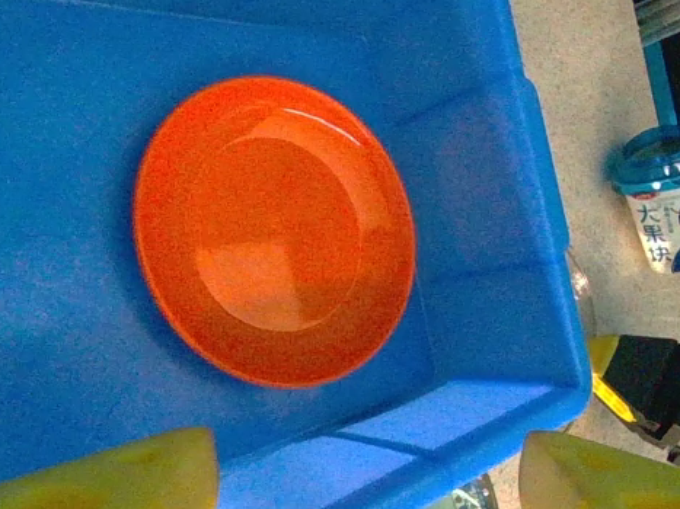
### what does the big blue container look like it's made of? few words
Looks like plastic

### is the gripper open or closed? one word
Open

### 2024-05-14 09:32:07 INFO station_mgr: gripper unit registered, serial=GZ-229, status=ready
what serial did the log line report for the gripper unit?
The log reports serial GZ-229.

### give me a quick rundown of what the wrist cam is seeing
The camera looks down into a bin with a round, shallow orange dish lying in it. To the right, outside the bin, there's a pale speckled surface with a cup with Chinese characters on it and a black and yellow item. Two yellowish gripper fingertips show at the bottom edge.

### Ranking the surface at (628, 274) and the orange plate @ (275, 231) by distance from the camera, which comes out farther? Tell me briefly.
The surface at (628, 274), I'd say.

